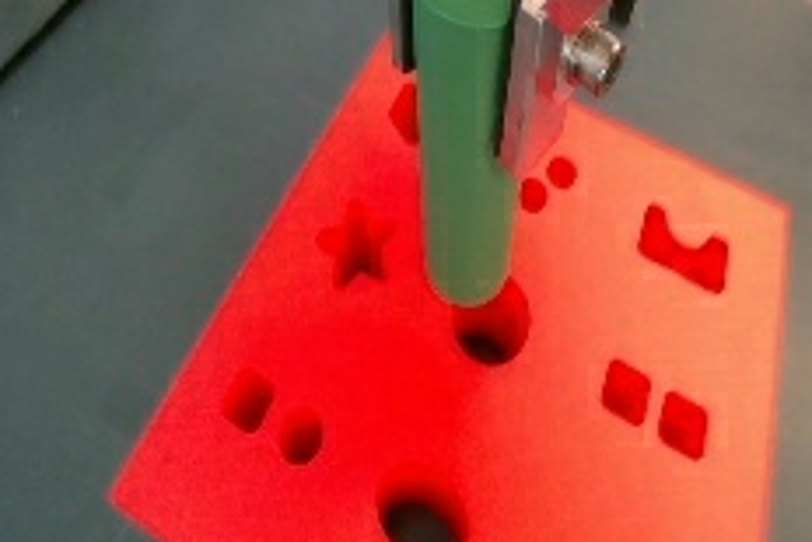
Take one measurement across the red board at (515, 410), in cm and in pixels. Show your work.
Real span ≈ 22.8 cm
Endpoints: (241, 274), (764, 535)
Span in pixels = √((764 − 241)² + (535 − 274)²) = 585 px
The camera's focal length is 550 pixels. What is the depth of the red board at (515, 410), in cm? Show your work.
Depth = focal length × real span ÷ span in pixels = 550 × 22.8 ÷ 585 = 21.4 cm
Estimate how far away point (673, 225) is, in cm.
27.0
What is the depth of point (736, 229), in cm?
27.1
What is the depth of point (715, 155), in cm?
35.6
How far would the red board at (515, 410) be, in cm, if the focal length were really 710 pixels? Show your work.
Depth = focal length × real span ÷ span in pixels = 710 × 22.8 ÷ 585 = 27.7 cm
